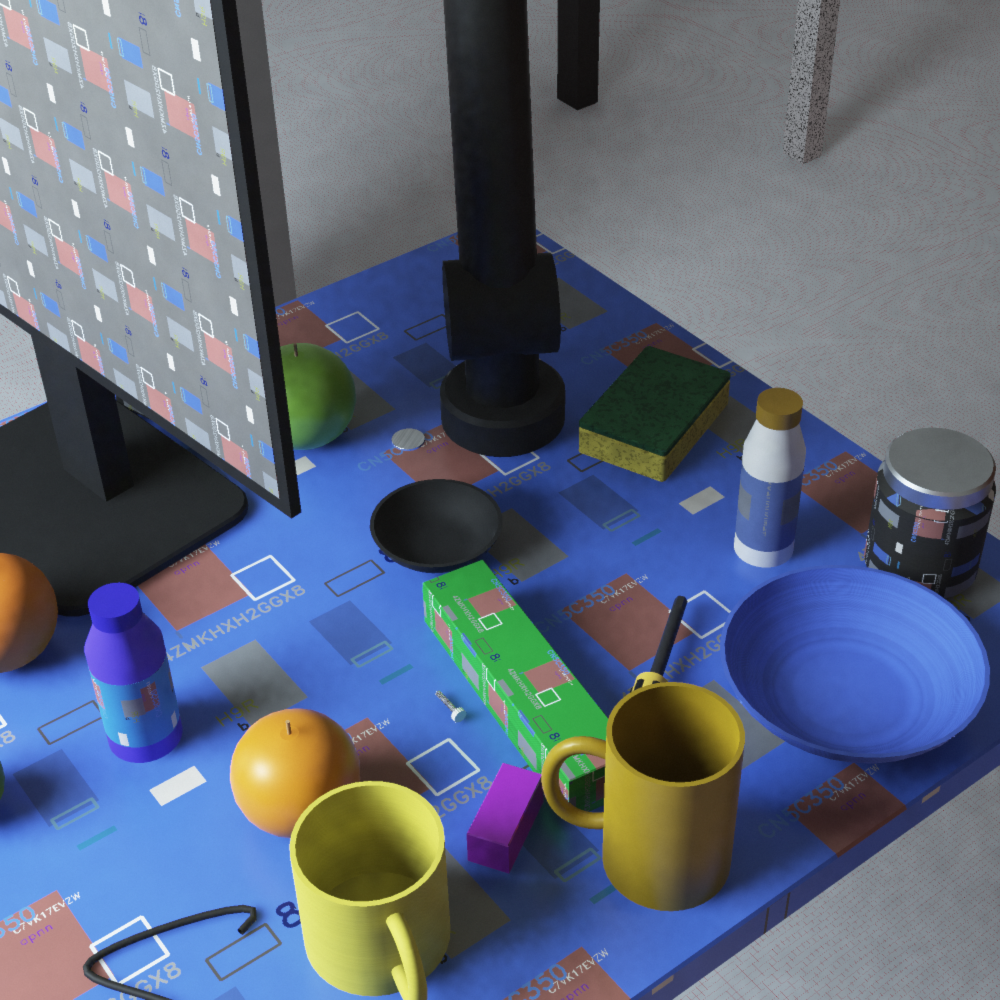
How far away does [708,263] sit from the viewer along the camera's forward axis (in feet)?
10.043

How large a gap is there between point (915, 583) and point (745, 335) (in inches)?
71.53

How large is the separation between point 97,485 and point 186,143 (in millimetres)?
415

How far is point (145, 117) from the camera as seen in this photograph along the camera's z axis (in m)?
0.895

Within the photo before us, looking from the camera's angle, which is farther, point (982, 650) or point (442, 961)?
point (982, 650)

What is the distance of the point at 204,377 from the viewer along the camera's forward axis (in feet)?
3.265

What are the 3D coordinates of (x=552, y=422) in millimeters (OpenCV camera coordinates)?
(40, -59, 1275)

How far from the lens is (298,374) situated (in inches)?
48.84

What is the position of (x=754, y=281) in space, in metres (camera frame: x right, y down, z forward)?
(0.459, -0.394, 3.013)

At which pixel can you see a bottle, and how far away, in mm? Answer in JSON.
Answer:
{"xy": [771, 480], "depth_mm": 1127}

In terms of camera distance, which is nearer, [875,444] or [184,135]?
[184,135]

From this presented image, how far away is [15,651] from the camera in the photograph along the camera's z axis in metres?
1.081

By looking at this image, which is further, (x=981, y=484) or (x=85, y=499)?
(x=85, y=499)

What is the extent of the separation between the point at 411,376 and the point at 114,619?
17.34 inches

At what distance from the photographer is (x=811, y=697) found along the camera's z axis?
108.0 centimetres

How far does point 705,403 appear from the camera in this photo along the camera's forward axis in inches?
50.13

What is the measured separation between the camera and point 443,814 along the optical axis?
1.019 m

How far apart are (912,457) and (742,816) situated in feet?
0.900
